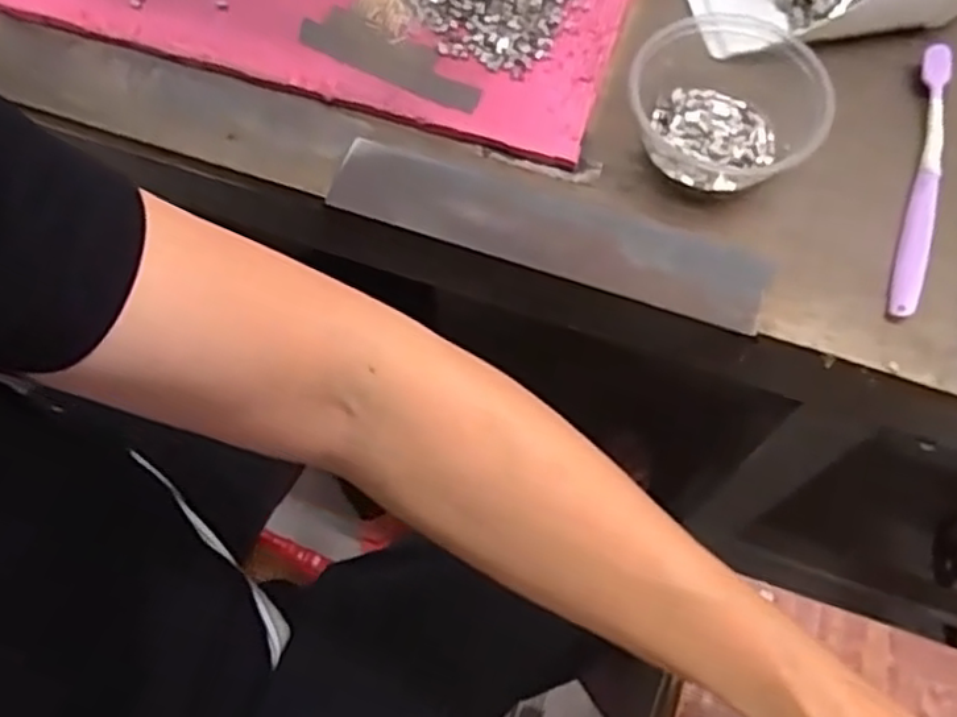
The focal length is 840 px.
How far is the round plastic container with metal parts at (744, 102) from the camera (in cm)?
48.7
